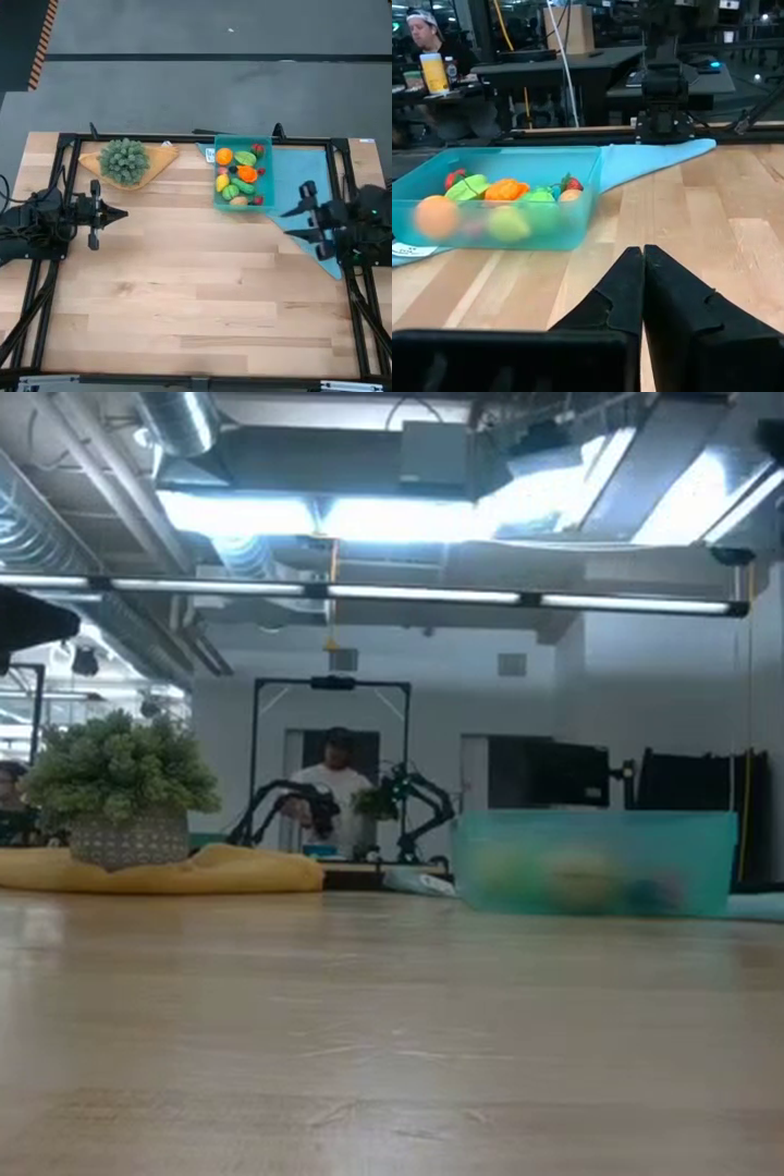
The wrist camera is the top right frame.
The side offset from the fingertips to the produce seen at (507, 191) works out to 14.3 cm left.
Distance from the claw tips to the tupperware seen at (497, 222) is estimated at 31.3 cm.
